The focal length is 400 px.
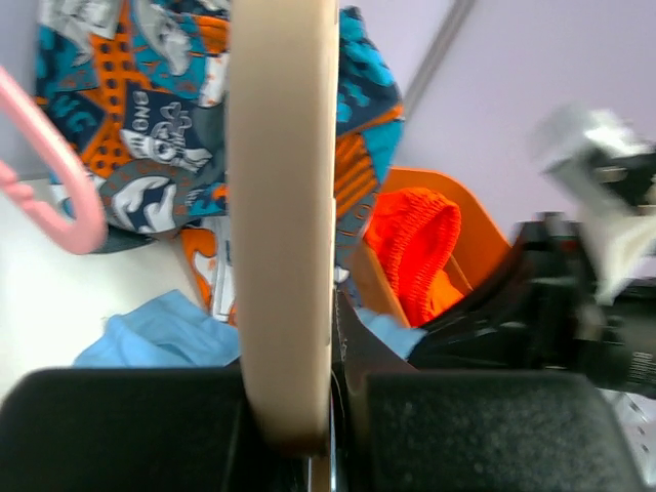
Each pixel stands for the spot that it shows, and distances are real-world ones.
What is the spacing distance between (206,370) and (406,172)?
687mm

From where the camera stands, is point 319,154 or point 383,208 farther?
point 383,208

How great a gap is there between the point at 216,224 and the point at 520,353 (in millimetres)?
463

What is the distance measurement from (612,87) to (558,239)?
0.681 meters

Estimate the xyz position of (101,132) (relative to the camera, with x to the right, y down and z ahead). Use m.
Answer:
(-0.313, -0.161, 0.543)

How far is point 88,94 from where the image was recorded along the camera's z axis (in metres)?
0.518

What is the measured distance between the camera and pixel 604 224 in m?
0.159

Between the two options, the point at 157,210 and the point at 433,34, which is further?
the point at 433,34

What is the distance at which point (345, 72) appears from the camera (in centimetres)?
34.0

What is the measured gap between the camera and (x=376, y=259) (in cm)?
52.4

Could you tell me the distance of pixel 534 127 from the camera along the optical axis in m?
0.794

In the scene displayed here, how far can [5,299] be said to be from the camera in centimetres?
49.3

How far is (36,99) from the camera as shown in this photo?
0.488 m

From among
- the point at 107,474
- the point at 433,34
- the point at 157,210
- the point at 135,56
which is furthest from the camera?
the point at 433,34

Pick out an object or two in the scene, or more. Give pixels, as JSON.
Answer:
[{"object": "cream hanger", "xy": [282, 205]}]

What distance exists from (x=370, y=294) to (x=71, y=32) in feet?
1.577

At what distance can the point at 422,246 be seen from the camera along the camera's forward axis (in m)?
0.491

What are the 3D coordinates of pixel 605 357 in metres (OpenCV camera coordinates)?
(0.125, 0.049, 0.179)
